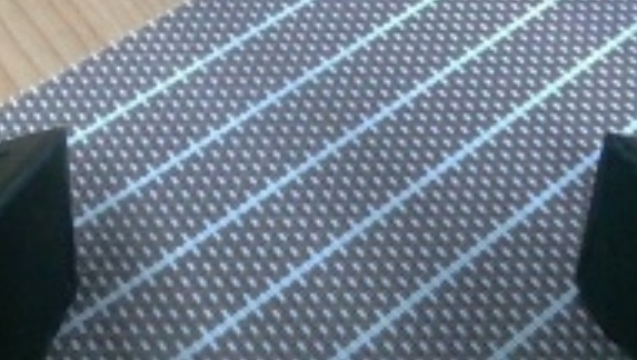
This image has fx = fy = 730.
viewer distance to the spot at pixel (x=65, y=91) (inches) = 5
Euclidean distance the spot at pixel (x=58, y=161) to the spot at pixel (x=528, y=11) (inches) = 3
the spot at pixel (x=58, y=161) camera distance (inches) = 3
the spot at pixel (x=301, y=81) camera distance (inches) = 5
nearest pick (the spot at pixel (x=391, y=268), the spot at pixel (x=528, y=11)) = spot at pixel (x=391, y=268)
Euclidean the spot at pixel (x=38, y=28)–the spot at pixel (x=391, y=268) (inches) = 3
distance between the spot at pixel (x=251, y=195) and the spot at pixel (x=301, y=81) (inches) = 1
